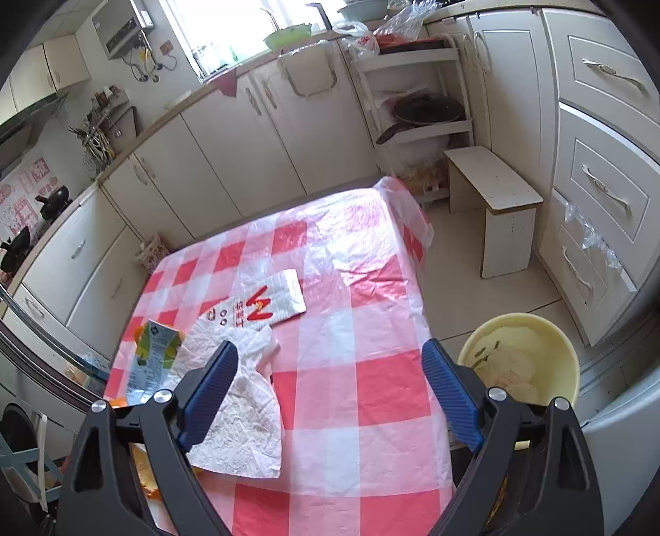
How far is the yellow bin @ x=519, y=363 from where the picture was taken? Write 'unknown' for anything that's not in the picture. 353 millimetres, roughly.
Find the distance between the carton @ x=150, y=359 and the camera. Write 'unknown' for anything that's not in the picture. Roughly 227 millimetres from the viewpoint.
the depth at the point at x=394, y=83? Estimated at 762 millimetres.
Find the desk and give the pixel. Write 'unknown' for anything that's not in the picture. x=372, y=371
At what distance from the camera does the point at x=366, y=272 appear? About 267 millimetres from the camera.
